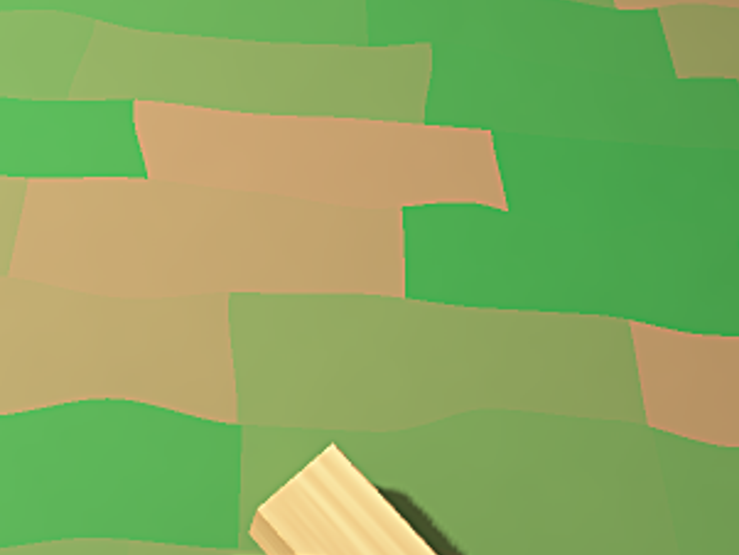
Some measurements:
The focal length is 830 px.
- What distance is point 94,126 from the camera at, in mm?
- 239 millimetres from the camera.
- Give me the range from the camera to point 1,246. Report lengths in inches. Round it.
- 8 inches.
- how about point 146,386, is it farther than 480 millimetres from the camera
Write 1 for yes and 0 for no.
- 0
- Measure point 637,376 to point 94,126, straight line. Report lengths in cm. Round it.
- Straight line: 17 centimetres.
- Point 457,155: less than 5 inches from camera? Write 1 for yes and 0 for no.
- 0
